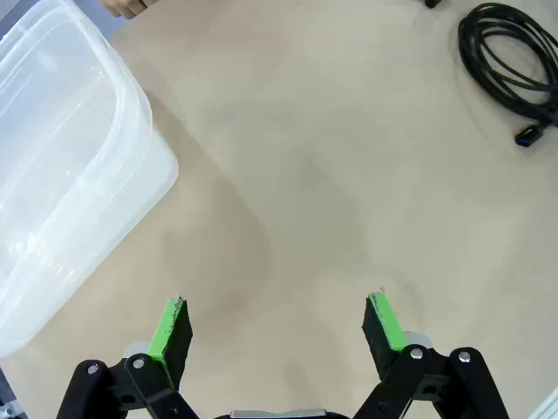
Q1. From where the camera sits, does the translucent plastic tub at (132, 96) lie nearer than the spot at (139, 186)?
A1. yes

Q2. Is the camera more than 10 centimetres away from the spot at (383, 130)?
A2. yes

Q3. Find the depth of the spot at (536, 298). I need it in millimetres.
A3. approx. 208 millimetres

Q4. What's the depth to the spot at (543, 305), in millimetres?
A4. approx. 206 millimetres

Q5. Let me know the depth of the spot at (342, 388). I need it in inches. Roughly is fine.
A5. approx. 9 inches

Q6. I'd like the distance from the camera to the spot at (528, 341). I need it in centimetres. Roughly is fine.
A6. approx. 20 centimetres

